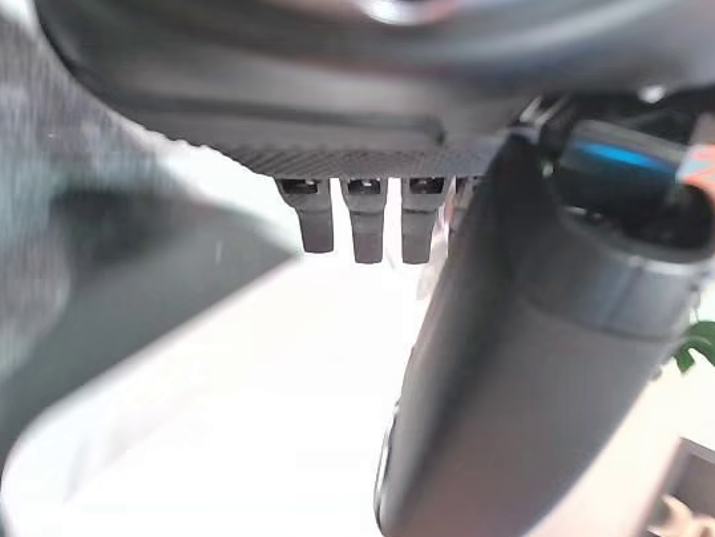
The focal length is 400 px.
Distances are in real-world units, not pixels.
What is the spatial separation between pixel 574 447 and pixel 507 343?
1.08 inches

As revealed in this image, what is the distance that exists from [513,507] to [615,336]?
0.05 metres

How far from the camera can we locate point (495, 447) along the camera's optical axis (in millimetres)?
75

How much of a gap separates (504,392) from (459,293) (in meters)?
0.02

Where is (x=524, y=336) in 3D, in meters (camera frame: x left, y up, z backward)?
(-0.026, -0.011, -0.061)

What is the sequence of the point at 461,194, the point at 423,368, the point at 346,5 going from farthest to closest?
the point at 461,194 → the point at 423,368 → the point at 346,5

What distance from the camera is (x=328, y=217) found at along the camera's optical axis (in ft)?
0.47

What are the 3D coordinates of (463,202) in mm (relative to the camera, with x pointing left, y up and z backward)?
(-32, 20, -120)

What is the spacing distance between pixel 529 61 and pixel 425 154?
0.097 ft

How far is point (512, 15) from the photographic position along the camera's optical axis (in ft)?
0.15

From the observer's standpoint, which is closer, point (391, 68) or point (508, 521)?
point (391, 68)

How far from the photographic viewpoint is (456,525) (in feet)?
0.30

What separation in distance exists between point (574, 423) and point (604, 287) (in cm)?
2.9

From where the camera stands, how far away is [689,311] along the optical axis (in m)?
0.06

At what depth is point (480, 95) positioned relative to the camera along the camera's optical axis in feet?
0.18

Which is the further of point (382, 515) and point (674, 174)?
point (382, 515)

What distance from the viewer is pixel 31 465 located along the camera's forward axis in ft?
0.70

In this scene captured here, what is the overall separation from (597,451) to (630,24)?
7.1 cm

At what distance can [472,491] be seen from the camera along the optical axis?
84 mm

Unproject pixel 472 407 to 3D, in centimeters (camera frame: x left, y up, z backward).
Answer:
(-2.1, -2.6, -7.3)

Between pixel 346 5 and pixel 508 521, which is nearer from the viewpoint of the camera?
pixel 346 5

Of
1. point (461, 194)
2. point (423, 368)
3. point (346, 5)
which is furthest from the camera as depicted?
point (461, 194)

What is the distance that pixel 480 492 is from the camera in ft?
0.27
